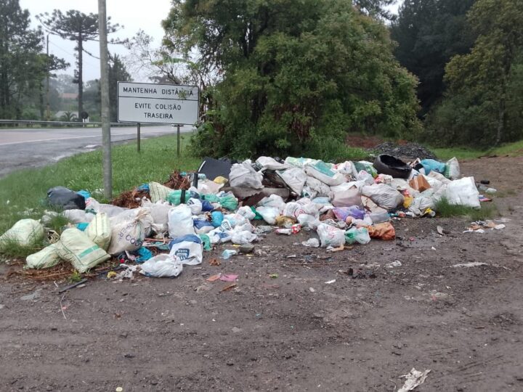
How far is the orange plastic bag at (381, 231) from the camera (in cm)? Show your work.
Edges: (367, 231), (395, 231)
Physical size ≈ 34.8 cm
Apparent size = 395 - 367 = 28 px
Focal length ≈ 470 px
Depth = focal length · physical size / apparent size = 470 · 34.8 / 28 = 584.1 cm
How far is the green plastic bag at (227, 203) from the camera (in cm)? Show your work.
Edges: (218, 201), (238, 201)
Physical size ≈ 28.4 cm
Apparent size = 238 - 218 = 20 px
Depth = focal length · physical size / apparent size = 470 · 28.4 / 20 = 667.4 cm
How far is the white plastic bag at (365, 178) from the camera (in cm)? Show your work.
Edges: (357, 172), (374, 183)
Physical size ≈ 34.6 cm
Apparent size = √((374 - 357)² + (183 - 172)²) = 20 px
Depth = focal length · physical size / apparent size = 470 · 34.6 / 20 = 813.1 cm
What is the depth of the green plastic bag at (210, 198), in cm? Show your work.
Edges: (200, 197), (218, 198)
Physical size ≈ 26.2 cm
Apparent size = √((218 - 200)² + (198 - 197)²) = 18 px
Depth = focal length · physical size / apparent size = 470 · 26.2 / 18 = 684.1 cm
